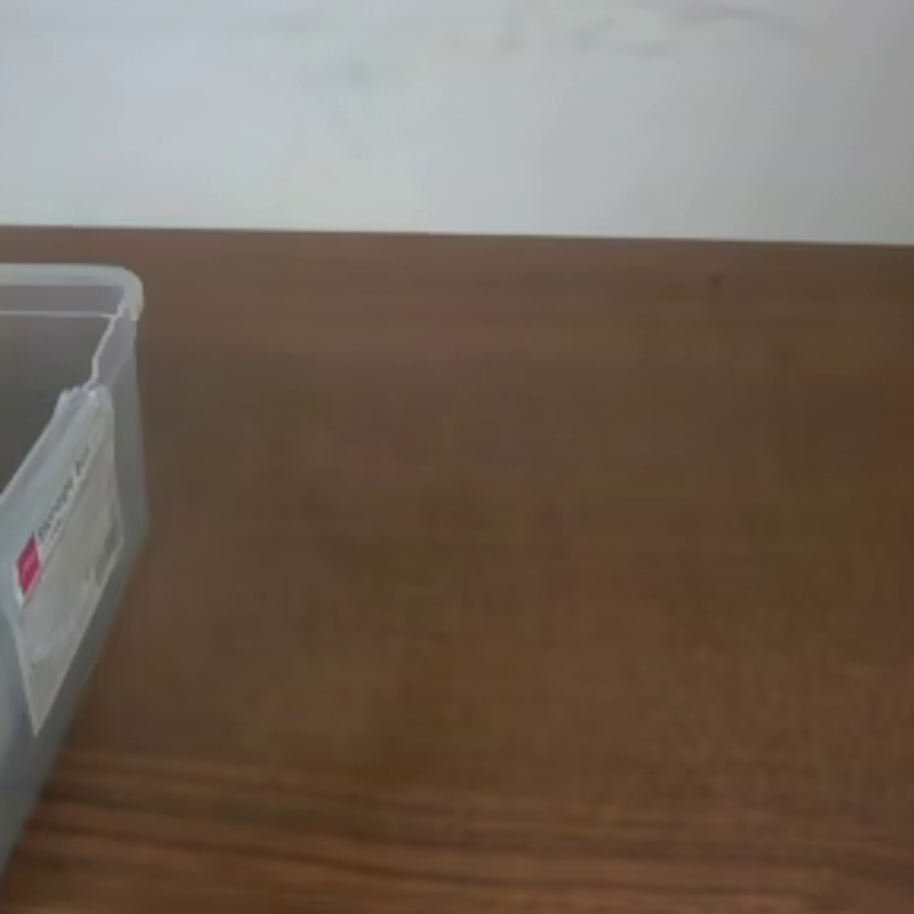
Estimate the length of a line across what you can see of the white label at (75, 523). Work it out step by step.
Real span ≈ 8.0 cm
Endpoints: (22, 683), (110, 421)
Span in pixels = sqrt((110 - 22)^2 + (683 - 421)^2) = 276 px
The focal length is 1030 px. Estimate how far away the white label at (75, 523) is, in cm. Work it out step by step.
Depth = focal length * real span / span in pixels = 1030 * 8.0 / 276 = 29.9 cm
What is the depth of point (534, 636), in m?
0.34
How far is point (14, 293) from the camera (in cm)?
34.5
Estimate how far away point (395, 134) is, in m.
0.59
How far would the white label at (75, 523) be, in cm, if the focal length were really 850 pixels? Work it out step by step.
Depth = focal length * real span / span in pixels = 850 * 8.0 / 276 = 24.6 cm
